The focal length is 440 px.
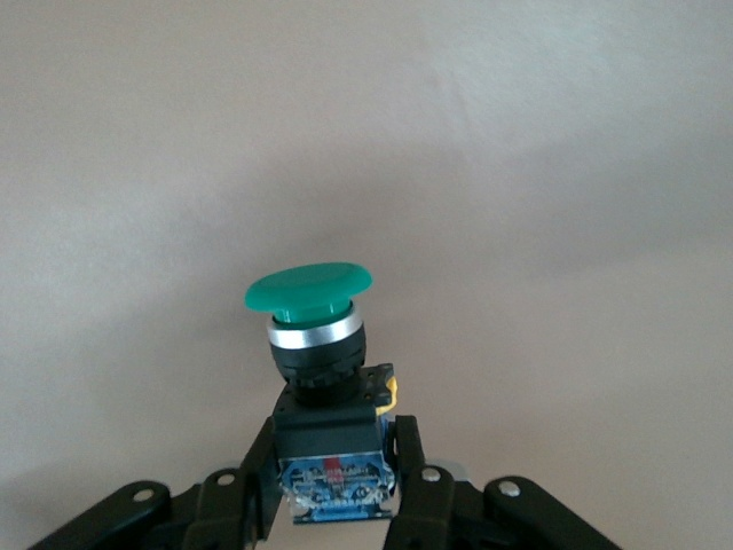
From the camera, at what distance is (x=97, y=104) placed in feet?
0.925

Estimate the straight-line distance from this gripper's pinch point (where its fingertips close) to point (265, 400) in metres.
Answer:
0.188

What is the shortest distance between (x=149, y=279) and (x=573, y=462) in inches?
13.30

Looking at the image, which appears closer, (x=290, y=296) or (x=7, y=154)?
(x=290, y=296)

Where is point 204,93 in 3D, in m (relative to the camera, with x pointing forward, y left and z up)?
(0.274, 0.102, 0.114)

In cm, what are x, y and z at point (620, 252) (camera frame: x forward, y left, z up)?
(27.9, -15.9, 1.5)

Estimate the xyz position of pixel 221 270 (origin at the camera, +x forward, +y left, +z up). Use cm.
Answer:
(30.8, 10.3, 0.4)

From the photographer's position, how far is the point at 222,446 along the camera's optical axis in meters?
0.352

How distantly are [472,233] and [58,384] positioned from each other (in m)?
0.339

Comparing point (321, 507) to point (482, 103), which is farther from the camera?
point (482, 103)

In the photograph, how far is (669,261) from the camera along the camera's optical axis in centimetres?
27.8

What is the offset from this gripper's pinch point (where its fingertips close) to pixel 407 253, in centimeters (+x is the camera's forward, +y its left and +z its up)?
(12.8, -3.6, 7.5)

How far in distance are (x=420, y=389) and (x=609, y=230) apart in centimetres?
16.4

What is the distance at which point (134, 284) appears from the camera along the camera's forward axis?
31.7 cm

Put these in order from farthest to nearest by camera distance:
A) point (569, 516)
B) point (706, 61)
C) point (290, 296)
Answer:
point (706, 61), point (290, 296), point (569, 516)

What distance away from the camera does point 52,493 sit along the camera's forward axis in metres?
0.382

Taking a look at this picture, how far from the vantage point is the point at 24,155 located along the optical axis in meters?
0.296

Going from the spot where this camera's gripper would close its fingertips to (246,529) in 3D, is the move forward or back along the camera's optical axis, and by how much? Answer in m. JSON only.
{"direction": "back", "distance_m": 0.065}

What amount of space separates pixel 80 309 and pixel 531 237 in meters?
0.326

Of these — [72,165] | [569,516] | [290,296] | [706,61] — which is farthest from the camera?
[72,165]

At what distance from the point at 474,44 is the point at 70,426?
16.26 inches

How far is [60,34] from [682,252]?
41.0cm

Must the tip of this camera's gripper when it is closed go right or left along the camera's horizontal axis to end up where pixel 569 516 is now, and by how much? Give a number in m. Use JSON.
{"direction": "right", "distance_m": 0.055}

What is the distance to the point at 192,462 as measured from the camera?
0.360 meters

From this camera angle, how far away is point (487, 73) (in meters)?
0.256

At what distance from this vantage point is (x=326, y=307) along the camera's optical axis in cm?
12.7

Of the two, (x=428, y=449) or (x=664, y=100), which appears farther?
(x=428, y=449)
